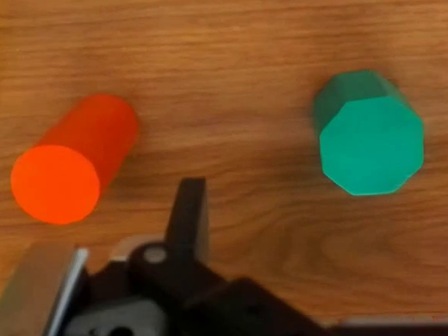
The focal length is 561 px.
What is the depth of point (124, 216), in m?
0.277
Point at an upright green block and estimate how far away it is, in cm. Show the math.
Location: (372, 147)
Opposite edges: (317, 137), (422, 127)
Apparent span = sqrt((422 - 317)**2 + (137 - 127)**2) = 105 px
Real span ~ 3.9 cm
Depth = focal length * real span / apparent span = 561 * 3.9 / 105 = 20.8 cm
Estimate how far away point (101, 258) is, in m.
0.286
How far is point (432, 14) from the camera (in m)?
0.238
